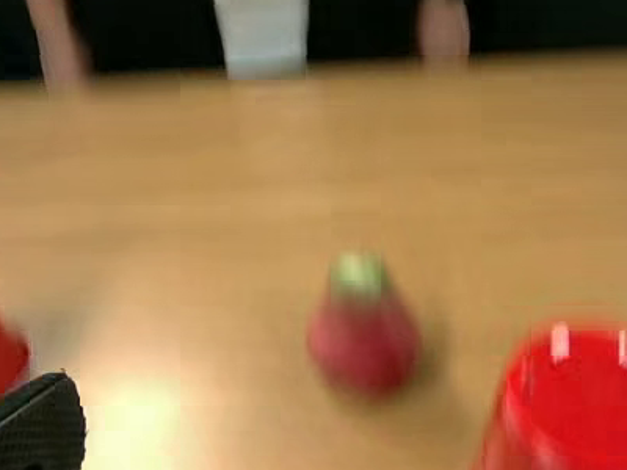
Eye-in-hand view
How far away does point (x=369, y=306) sit from the point where this was shot in meters? Just the number.
=> 0.309
Depth of point (x=434, y=227) from the viewer in meters? Just the number.
=> 0.429
how far point (x=369, y=306) from point (x=447, y=107)
Answer in meters. Just the number.
=> 0.299
Point (x=65, y=39) further away than point (x=355, y=91)?
=> Yep.
Quick one: point (x=447, y=107) or point (x=0, y=116), which is farther out from the camera?
=> point (x=0, y=116)
How much distance separates the camera from point (x=97, y=13) in meters? Just the number.
=> 0.710
How much distance lies between point (x=355, y=91) and point (x=0, y=116), point to point in meters? Just the number.
=> 0.358
